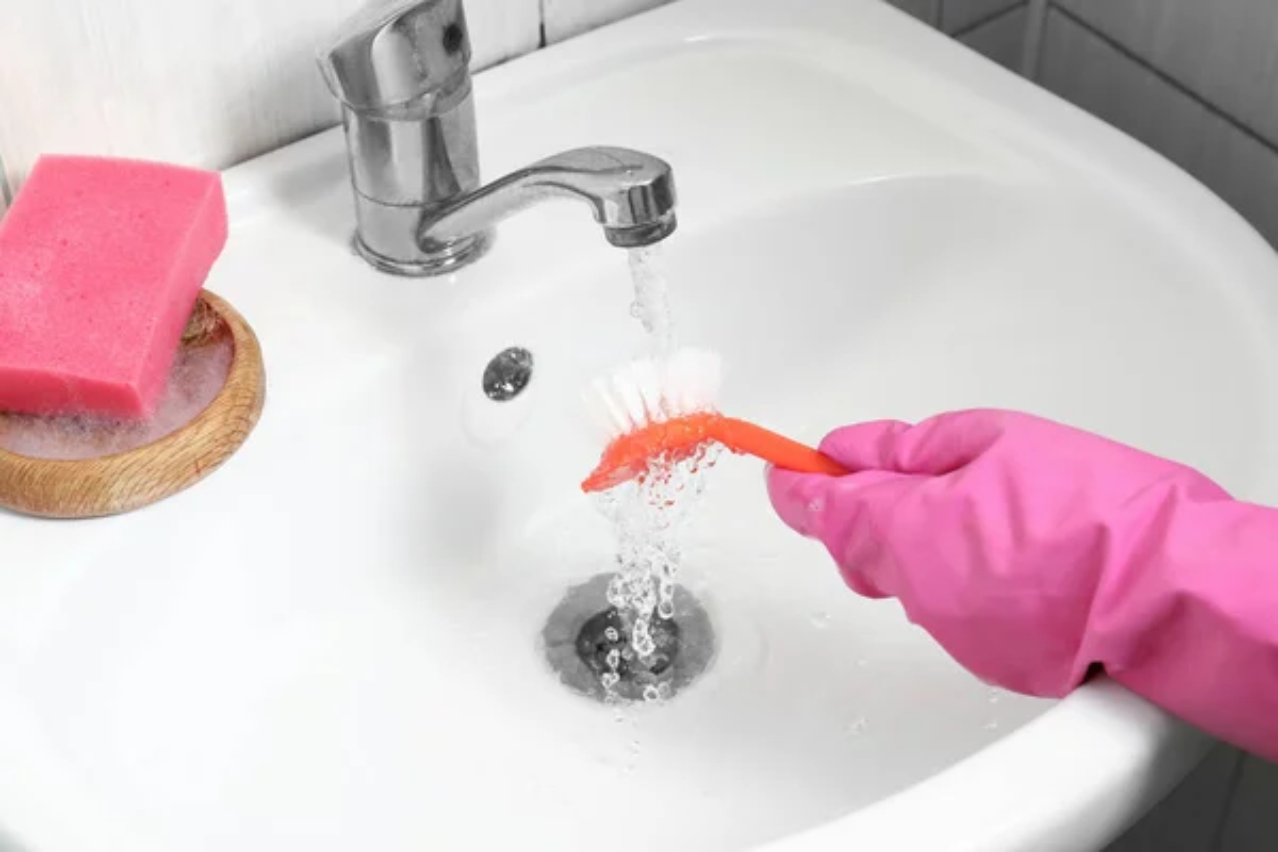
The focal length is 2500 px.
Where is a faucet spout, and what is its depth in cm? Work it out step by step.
Position in the image: (567, 175)
Edges: (422, 216), (674, 186)
Size in pixels = √((674 - 422)² + (216 - 186)²) = 254 px
Physical size ≈ 9.8 cm
Depth = focal length × physical size / size in pixels = 2500 × 9.8 / 254 = 96.5 cm
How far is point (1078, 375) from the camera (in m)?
1.084
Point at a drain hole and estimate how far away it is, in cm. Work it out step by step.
Position in the image: (612, 650)
Edges: (542, 637), (712, 654)
Size in pixels = √((712 - 542)² + (654 - 637)²) = 171 px
Physical size ≈ 7.3 cm
Depth = focal length × physical size / size in pixels = 2500 × 7.3 / 171 = 106.7 cm
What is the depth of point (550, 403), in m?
1.101
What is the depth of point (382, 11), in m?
0.987
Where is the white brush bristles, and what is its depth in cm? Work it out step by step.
Position in the image: (654, 390)
Edges: (591, 412), (721, 369)
Size in pixels = √((721 - 591)² + (412 - 369)²) = 137 px
Physical size ≈ 5.5 cm
Depth = focal length × physical size / size in pixels = 2500 × 5.5 / 137 = 100.4 cm
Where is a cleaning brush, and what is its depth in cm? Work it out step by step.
Position in the image: (680, 420)
Edges: (591, 405), (848, 471)
Size in pixels = √((848 - 591)² + (471 - 405)²) = 265 px
Physical size ≈ 10.6 cm
Depth = focal length × physical size / size in pixels = 2500 × 10.6 / 265 = 100.0 cm
